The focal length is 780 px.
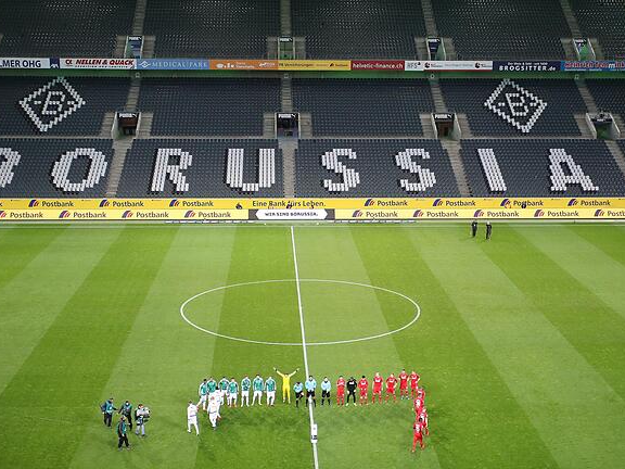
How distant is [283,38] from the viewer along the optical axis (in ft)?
223

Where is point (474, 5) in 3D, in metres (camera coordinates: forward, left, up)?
(72.75, -15.07, 21.24)

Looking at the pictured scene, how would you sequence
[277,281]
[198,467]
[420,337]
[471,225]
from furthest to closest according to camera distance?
1. [471,225]
2. [277,281]
3. [420,337]
4. [198,467]

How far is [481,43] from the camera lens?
69.0m

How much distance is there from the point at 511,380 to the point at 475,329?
5.25m

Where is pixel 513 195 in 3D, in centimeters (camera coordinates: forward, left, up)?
(5826, -1495, 286)

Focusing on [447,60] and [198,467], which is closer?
[198,467]

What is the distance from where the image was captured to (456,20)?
71.1 m

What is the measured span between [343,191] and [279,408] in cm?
3346

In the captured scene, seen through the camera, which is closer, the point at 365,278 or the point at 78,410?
the point at 78,410

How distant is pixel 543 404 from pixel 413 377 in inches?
172

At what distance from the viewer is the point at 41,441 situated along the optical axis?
77.2 feet

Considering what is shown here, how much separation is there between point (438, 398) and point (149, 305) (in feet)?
50.0

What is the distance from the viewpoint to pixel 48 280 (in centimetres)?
3948

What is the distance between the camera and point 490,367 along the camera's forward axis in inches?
1161

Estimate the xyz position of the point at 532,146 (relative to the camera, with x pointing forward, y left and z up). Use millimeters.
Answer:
(63436, -17749, 7152)

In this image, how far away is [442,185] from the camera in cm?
5920

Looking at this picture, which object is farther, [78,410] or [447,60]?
[447,60]

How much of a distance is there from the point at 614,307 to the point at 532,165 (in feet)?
87.0

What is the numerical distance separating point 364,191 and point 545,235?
13710mm

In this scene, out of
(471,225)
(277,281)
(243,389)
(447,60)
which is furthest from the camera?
(447,60)

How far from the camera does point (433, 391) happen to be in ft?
89.9

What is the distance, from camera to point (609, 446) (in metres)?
23.8
